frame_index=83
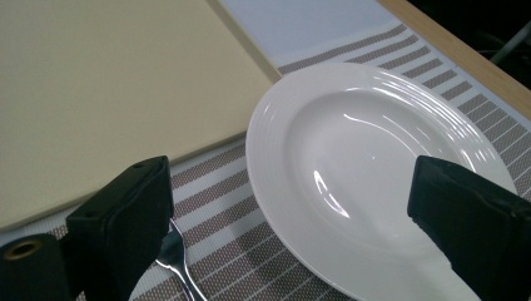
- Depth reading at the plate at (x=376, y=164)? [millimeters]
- It's about 243 millimeters away.
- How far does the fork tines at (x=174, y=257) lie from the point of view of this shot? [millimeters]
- Depth: 181 millimeters.
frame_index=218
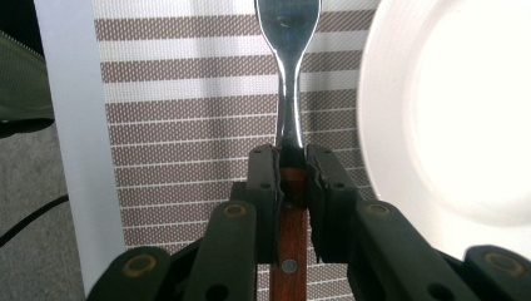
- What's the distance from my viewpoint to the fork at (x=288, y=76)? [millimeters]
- I'd estimate 94 millimeters.
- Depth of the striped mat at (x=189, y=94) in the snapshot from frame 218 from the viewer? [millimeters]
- It's 161 millimeters away.
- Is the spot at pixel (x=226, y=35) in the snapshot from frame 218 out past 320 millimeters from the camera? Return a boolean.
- false
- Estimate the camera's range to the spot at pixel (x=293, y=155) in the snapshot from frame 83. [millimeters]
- It's 225 millimeters away.
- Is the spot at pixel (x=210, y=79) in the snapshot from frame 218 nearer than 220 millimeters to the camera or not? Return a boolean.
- true
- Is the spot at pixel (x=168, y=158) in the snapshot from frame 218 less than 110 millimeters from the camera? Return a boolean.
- false
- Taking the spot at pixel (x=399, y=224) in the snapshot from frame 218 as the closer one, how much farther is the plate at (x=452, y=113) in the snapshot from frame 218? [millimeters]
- Something like 109 millimeters.
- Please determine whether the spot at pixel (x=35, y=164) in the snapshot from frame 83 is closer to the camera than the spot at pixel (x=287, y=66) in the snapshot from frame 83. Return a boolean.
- true
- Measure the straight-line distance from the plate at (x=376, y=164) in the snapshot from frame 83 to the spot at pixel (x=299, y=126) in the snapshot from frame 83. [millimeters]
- My estimate is 77 millimeters.
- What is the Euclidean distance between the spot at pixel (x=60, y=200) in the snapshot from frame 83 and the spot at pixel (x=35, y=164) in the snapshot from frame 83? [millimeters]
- Best guess: 38 millimeters.
